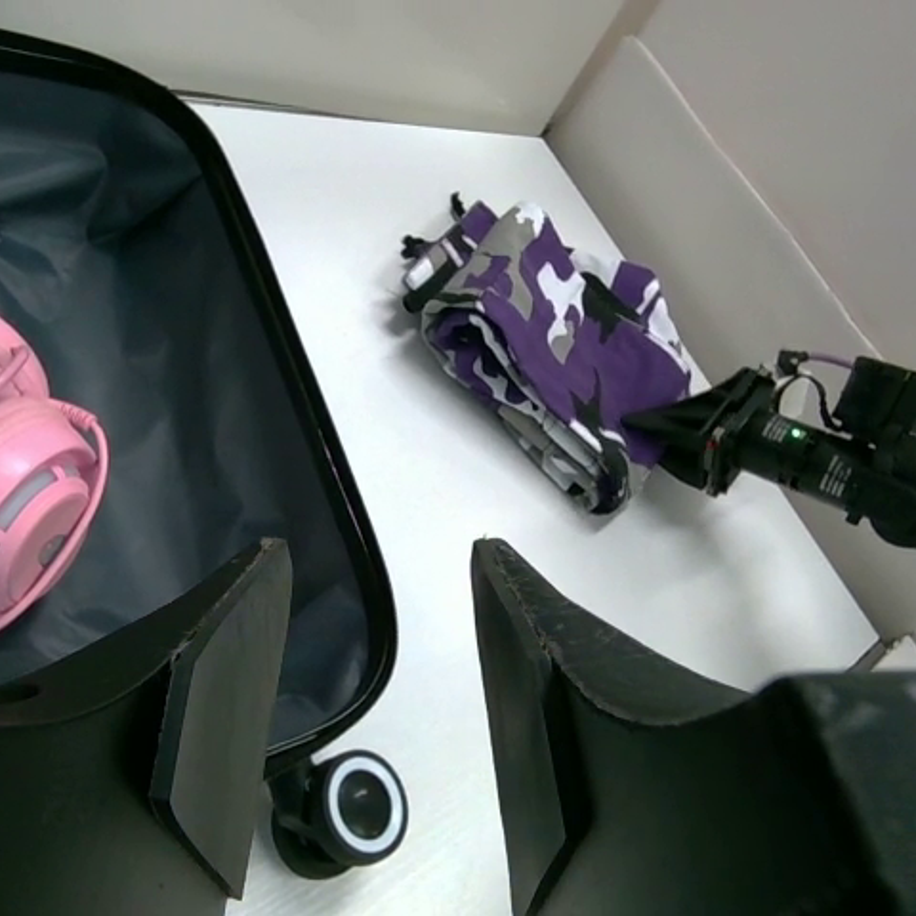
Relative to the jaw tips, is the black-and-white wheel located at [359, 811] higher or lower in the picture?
The black-and-white wheel located at [359, 811] is lower in the picture.
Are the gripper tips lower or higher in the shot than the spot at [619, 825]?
The gripper tips are higher in the shot.
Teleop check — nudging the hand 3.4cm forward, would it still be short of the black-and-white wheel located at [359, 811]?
no
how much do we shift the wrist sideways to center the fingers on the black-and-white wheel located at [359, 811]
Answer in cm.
1.7cm left or so.
